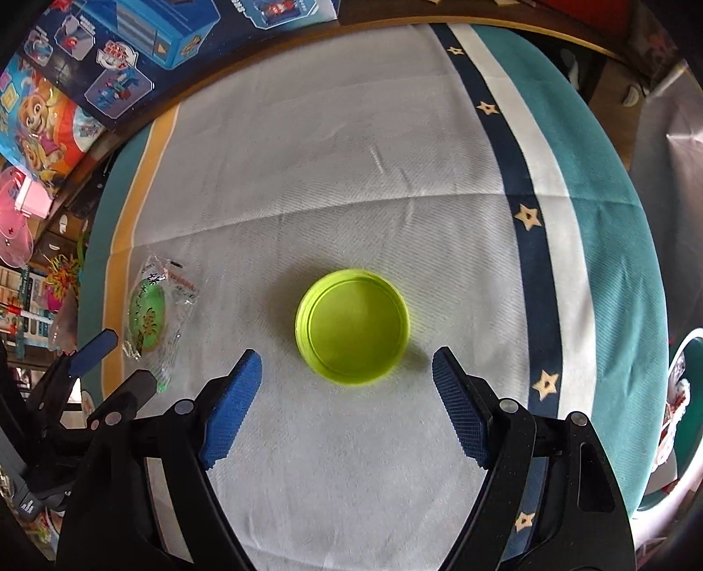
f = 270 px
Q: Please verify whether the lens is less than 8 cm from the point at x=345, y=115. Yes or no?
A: no
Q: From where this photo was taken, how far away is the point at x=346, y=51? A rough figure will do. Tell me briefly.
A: That's 19 cm.
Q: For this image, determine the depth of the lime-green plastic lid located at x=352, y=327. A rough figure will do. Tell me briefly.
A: That's 14 cm.
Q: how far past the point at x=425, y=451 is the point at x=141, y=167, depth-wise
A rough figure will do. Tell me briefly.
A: Depth difference is 12 cm.
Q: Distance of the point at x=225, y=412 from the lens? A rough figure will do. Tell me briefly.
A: The depth is 8 cm.
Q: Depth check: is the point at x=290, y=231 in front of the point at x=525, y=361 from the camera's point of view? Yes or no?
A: no
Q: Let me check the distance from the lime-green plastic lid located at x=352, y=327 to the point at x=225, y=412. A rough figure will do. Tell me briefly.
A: approx 8 cm
